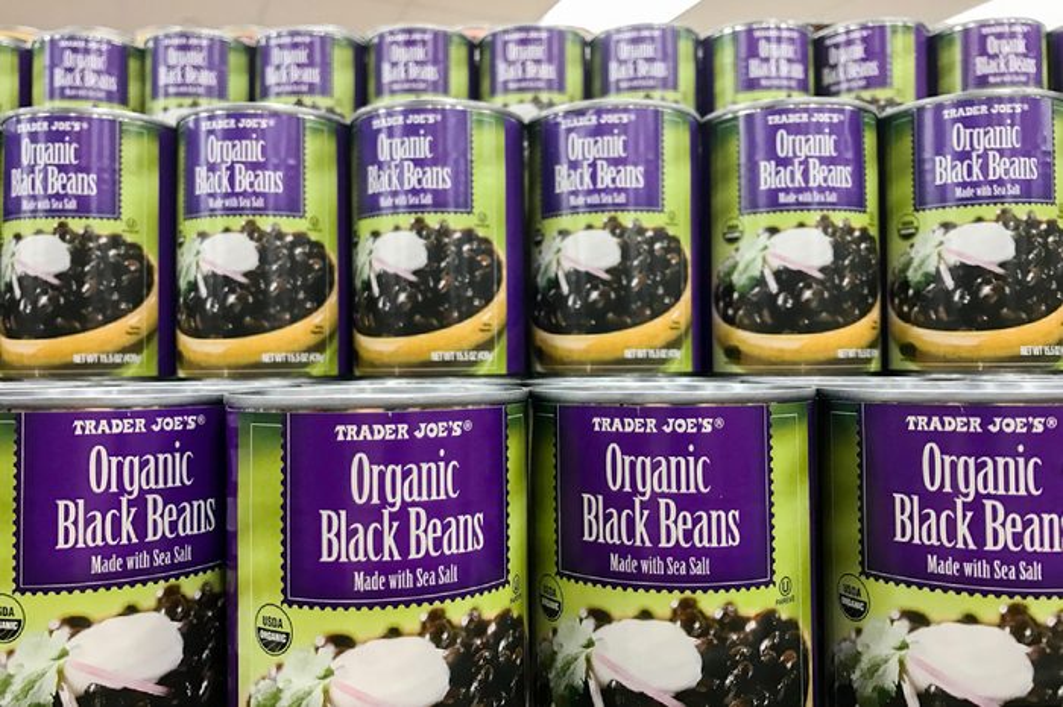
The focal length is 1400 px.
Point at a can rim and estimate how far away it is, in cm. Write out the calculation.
Location: (377, 398)
Endpoints: (225, 401), (526, 392)
Apparent span = sqrt((526 - 225)^2 + (401 - 392)^2) = 301 px
Physical span ≈ 8.4 cm
Depth = focal length * physical span / apparent span = 1400 * 8.4 / 301 = 39.1 cm
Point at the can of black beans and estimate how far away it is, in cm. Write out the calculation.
Location: (796, 238)
Endpoints: (793, 99), (796, 369)
Apparent span = sqrt((796 - 793)^2 + (369 - 99)^2) = 270 px
Physical span ≈ 9.8 cm
Depth = focal length * physical span / apparent span = 1400 * 9.8 / 270 = 50.8 cm
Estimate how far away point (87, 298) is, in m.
0.513
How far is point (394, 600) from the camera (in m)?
0.384
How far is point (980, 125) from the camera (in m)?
0.495
